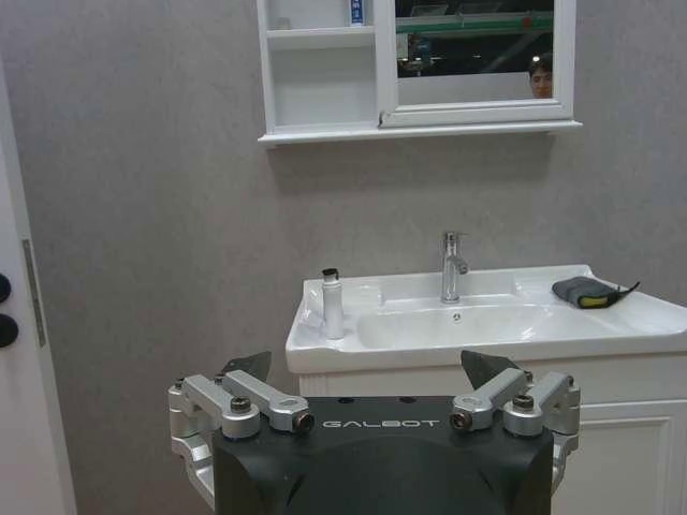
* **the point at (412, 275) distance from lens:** 46.2 inches
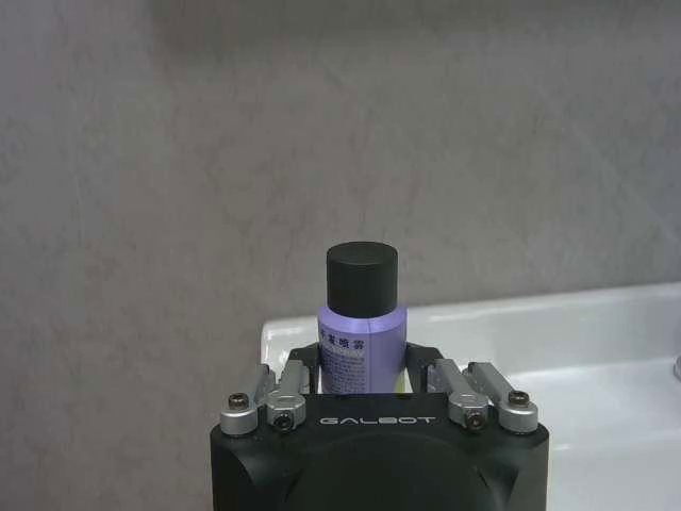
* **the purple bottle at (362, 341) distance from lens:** 7.5 inches
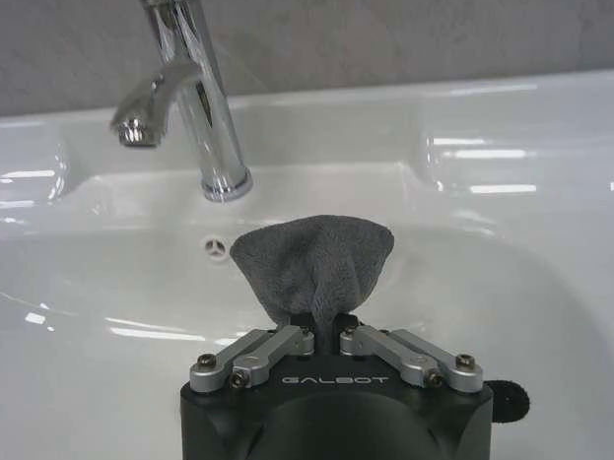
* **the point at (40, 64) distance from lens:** 15.0 inches
